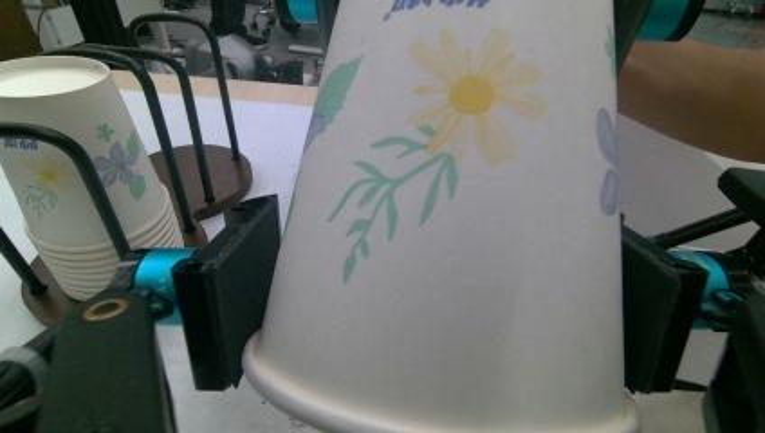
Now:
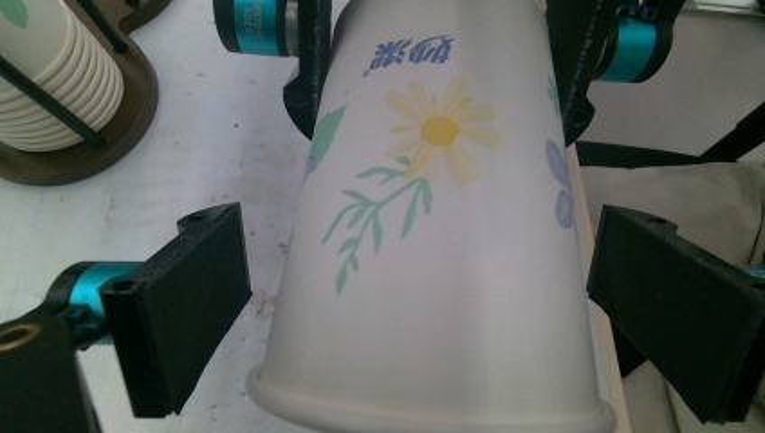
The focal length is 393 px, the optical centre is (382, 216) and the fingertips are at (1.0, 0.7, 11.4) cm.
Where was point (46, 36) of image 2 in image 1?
[147, 209]
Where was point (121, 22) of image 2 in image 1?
[197, 212]
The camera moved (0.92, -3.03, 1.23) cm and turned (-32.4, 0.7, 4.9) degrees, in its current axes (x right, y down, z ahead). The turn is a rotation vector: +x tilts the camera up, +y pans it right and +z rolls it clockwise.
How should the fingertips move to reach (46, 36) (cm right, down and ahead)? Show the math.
Match in image 1: (147, 209)
Lens distortion: small
Without the rotation = (147, 209) rotated by (32.4, -0.7, -4.9) degrees = (87, -17)
Disparity in y = -17 - 36 = -53 px
Pixels from centre = -17 - 216 = -233 px
Depth = (focal length · move down - pixels from centre · move ahead) / disparity = (393 · (-3.03) - (-233) · 1.23) / (-53) = (-1190.79 - (-286.59)) / (-53) = -904.2 / (-53) = 17.1 cm
Right of the camera ≈ -14.8 cm
Down from the camera ≈ -7.9 cm
Offset = (right, down, depth) - fingertips = (-14.8, -7.9, 17.1) - (1.0, 0.7, 11.4) = (-15.8, -8.6, 5.7) cm
Between the fingers? no
